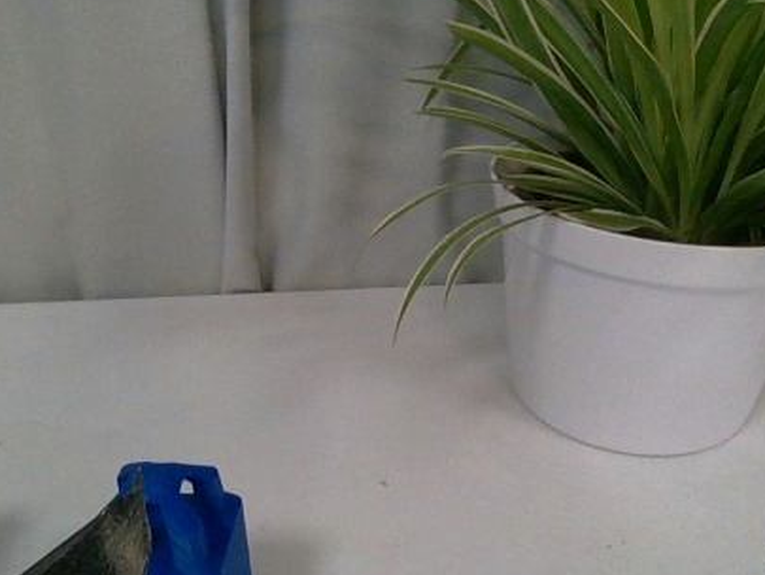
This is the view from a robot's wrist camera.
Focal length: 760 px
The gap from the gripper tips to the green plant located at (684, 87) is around 29.6 centimetres.
